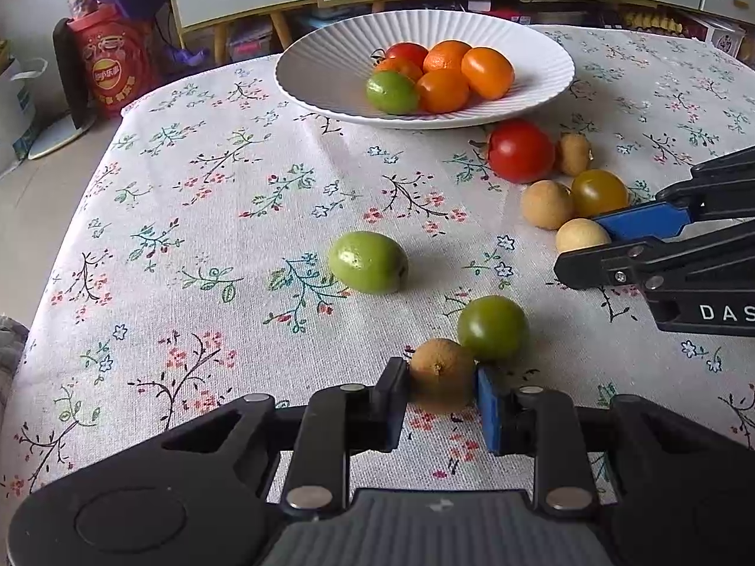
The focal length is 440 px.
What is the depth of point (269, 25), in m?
1.037
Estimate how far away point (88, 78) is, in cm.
89.8
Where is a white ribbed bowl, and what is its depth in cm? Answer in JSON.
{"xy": [323, 70], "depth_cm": 29.9}
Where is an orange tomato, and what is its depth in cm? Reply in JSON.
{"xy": [491, 75], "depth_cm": 26.4}
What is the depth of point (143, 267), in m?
0.205
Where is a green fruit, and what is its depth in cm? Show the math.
Pixel: (369, 262)
Opposite edges: (329, 249), (406, 274)
Size in the image = √((406 - 329)² + (274 - 249)²) = 81 px
Real size ≈ 3.6 cm
Depth = focal length · real size / size in the image = 440 · 3.6 / 81 = 19.6 cm
